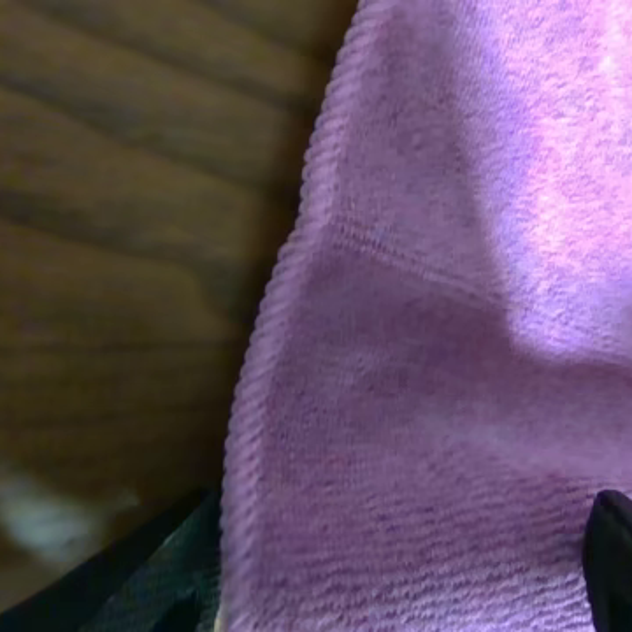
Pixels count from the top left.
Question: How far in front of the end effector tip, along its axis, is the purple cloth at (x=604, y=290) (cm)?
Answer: about 6.6 cm

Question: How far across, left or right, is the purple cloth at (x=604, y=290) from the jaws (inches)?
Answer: 2.1 in right

